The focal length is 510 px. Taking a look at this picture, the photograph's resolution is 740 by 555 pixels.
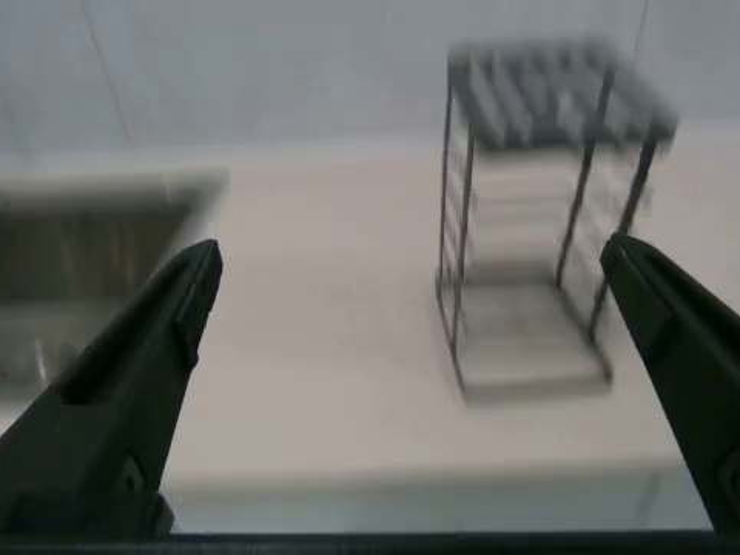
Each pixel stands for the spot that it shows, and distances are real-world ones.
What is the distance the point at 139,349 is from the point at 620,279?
0.361ft

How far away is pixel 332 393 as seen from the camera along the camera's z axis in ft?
1.30

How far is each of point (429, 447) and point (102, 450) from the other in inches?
12.06

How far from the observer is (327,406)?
38.8cm

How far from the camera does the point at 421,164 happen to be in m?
0.76

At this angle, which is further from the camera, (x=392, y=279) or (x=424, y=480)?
(x=392, y=279)

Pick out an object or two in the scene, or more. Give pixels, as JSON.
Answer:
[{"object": "dark wire rack", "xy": [558, 93]}]

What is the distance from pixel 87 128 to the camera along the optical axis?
0.79 m

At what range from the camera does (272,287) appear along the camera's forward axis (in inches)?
20.24

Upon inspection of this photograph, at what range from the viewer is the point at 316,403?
0.39m

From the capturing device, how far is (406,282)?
51.0 cm

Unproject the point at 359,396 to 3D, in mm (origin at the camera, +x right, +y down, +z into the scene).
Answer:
(-8, 94, 393)

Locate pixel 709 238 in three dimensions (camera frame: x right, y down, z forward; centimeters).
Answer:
(38.2, -4.4, 55.7)

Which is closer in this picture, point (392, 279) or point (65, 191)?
point (392, 279)

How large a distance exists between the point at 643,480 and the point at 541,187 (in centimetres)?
43.1

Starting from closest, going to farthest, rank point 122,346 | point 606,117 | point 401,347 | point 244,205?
point 122,346 → point 606,117 → point 401,347 → point 244,205

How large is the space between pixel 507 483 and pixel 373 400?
0.372 ft

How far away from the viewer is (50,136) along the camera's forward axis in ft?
2.60
